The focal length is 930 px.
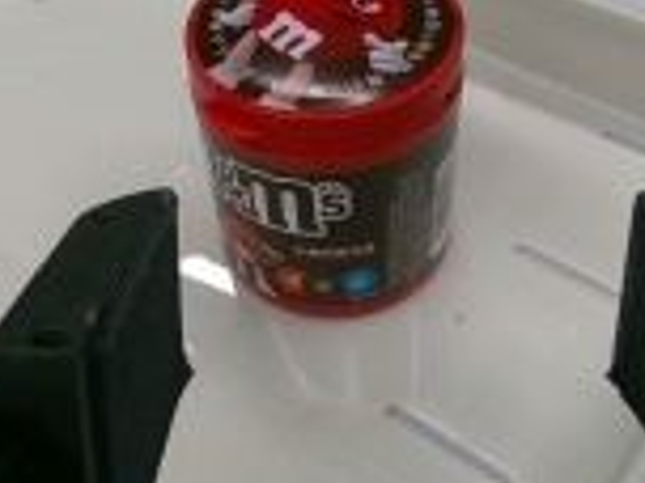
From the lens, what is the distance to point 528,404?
22.9 cm

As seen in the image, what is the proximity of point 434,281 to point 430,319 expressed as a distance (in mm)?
13

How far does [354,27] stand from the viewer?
204 millimetres

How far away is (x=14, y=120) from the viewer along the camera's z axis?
0.991ft

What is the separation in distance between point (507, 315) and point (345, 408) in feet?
0.17

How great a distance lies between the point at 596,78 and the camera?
11.18 inches

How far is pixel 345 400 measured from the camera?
233 millimetres

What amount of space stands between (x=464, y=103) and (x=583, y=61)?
0.04m

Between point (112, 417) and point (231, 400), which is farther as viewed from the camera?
point (231, 400)

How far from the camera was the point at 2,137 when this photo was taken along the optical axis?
29.8 cm

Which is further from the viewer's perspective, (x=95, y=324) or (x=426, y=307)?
(x=426, y=307)

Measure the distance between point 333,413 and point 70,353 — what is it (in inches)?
6.48

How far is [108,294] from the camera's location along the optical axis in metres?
0.08

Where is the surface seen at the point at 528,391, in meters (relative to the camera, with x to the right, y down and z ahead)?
(0.052, 0.038, 0.232)

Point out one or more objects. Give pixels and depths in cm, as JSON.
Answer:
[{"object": "jar", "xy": [337, 133], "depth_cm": 19.3}]

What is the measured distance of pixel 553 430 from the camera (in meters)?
0.23

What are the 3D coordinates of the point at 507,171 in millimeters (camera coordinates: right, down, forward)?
(55, -21, 277)

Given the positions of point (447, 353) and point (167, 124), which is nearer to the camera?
point (447, 353)
